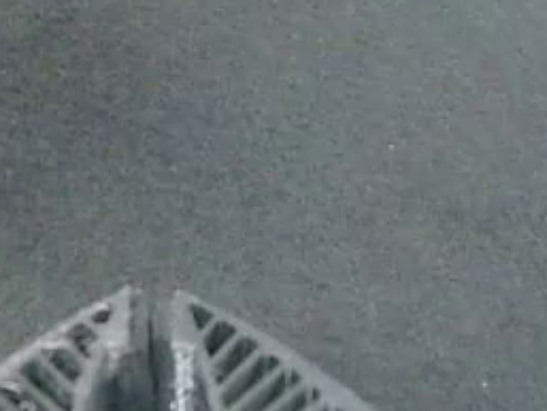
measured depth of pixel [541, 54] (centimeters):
27
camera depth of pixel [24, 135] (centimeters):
21
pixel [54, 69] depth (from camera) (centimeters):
22
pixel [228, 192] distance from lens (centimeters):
22
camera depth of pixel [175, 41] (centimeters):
24
